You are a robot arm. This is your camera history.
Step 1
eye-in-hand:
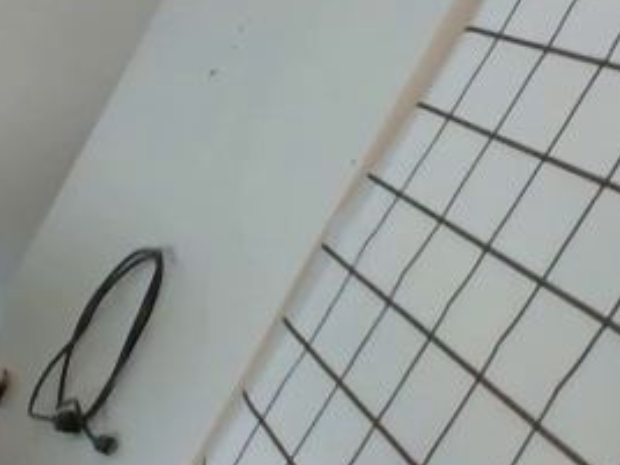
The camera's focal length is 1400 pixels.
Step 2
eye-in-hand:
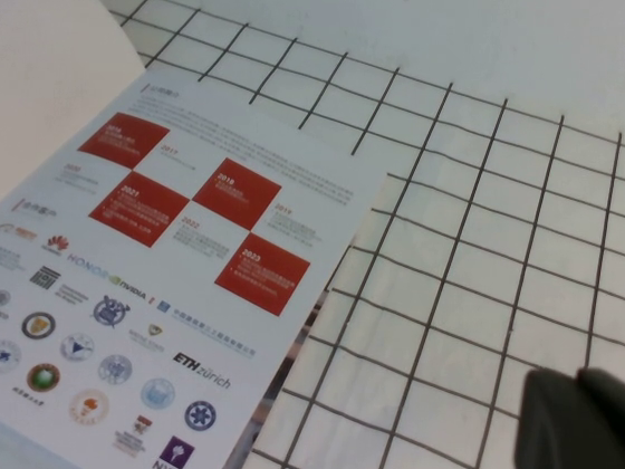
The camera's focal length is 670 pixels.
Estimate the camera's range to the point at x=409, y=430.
roughly 39 centimeters

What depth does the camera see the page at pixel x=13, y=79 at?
roughly 47 centimeters

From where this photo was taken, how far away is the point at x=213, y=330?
roughly 41 centimeters

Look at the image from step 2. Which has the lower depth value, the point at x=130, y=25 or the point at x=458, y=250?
the point at x=458, y=250

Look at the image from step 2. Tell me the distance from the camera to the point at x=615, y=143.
roughly 56 centimeters

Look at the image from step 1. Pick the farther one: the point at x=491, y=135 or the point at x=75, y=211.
the point at x=75, y=211

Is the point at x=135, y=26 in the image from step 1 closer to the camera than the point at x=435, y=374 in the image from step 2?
no

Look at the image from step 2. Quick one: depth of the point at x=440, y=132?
roughly 55 centimeters

